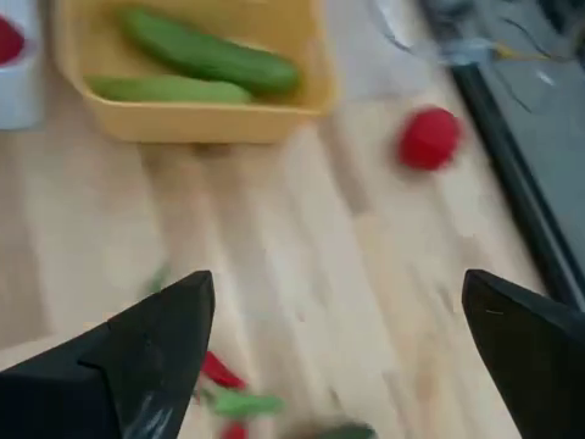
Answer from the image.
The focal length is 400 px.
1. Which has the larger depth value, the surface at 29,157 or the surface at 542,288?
the surface at 542,288
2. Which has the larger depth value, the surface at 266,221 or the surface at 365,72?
the surface at 365,72
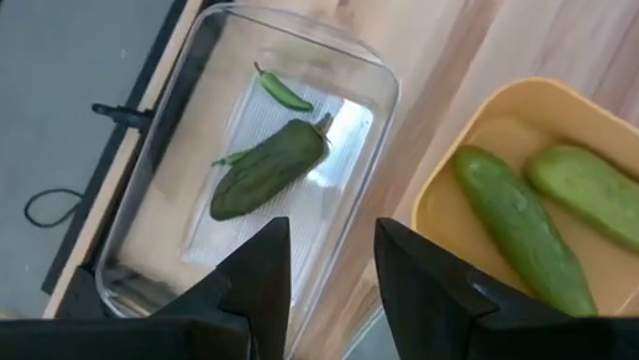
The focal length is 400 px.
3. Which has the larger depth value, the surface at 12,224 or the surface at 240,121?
the surface at 12,224
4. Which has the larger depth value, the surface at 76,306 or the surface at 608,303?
the surface at 76,306
